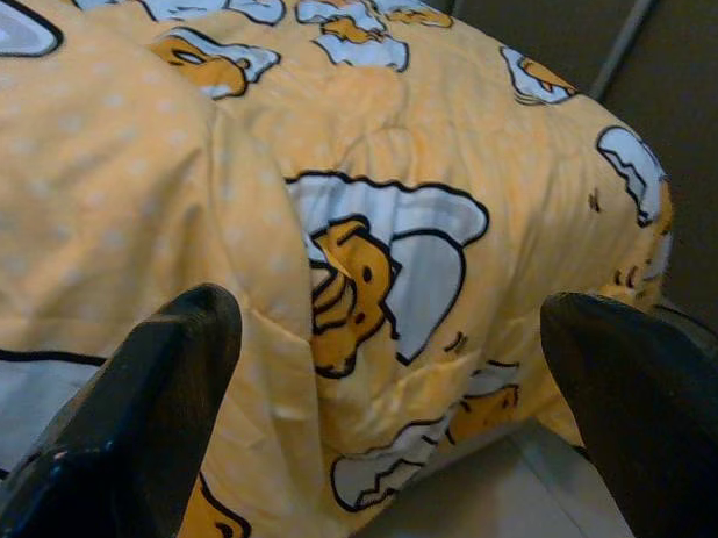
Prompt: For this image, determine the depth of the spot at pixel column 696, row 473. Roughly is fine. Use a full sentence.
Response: The camera depth at the spot at pixel column 696, row 473 is 6cm.

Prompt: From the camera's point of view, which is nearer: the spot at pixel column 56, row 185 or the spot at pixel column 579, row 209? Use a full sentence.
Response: Between the spot at pixel column 56, row 185 and the spot at pixel column 579, row 209, the one closer to the camera is the spot at pixel column 56, row 185.

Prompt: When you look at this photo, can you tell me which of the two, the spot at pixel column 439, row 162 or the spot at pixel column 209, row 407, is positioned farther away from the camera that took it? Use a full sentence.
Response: Between the spot at pixel column 439, row 162 and the spot at pixel column 209, row 407, the greater distance from the camera belongs to the spot at pixel column 439, row 162.

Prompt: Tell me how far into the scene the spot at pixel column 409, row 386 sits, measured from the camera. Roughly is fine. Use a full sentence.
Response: The spot at pixel column 409, row 386 sits 41cm from the camera.

